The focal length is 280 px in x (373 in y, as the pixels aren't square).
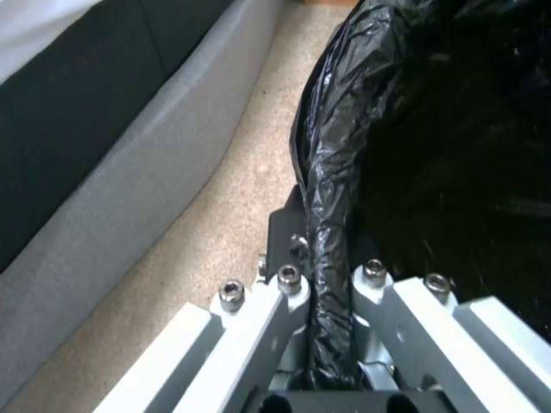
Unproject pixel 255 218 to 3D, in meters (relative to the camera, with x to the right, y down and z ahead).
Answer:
(-0.037, 0.014, 0.545)

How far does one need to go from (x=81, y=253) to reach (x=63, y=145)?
0.444 ft

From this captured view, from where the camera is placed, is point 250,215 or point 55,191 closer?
point 55,191

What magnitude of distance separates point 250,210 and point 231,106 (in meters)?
0.210

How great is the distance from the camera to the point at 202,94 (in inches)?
21.41

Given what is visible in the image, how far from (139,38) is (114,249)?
26.2 centimetres

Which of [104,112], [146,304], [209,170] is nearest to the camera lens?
[104,112]

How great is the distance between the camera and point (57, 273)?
40.5 centimetres

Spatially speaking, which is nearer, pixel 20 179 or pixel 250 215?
pixel 20 179

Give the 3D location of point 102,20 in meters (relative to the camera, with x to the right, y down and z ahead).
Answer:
(-0.226, -0.185, 0.362)

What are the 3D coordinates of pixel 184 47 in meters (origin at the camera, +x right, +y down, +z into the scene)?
(-0.167, -0.224, 0.515)

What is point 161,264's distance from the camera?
51.8cm

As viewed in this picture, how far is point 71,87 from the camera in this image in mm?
346

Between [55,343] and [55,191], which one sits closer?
[55,191]

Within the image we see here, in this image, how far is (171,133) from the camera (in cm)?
49.6

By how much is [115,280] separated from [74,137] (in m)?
0.217

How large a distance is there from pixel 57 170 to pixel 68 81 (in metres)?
0.086

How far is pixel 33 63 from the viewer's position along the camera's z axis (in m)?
0.302

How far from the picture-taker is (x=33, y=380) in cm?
43.2

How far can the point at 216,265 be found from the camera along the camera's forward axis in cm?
50.1

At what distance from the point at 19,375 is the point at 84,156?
0.272 metres

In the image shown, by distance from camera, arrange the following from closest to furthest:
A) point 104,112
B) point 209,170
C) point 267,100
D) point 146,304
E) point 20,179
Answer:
point 20,179, point 104,112, point 146,304, point 209,170, point 267,100

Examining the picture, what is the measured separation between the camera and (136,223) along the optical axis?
49.5 cm
